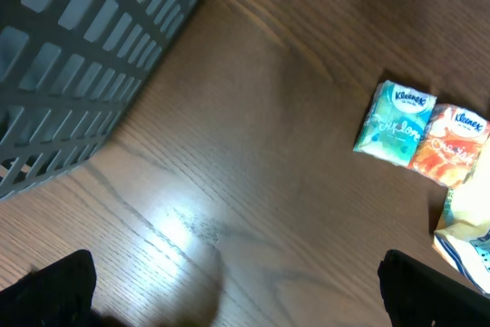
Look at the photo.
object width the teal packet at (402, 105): 2.1in
